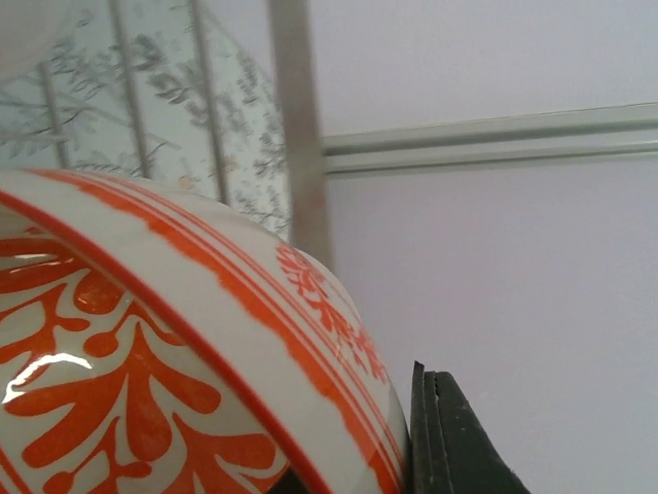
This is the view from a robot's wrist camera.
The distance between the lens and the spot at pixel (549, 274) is 31.4 cm.
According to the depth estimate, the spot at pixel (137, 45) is 22.3 cm from the camera.
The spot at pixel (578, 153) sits 32.1 cm from the camera.
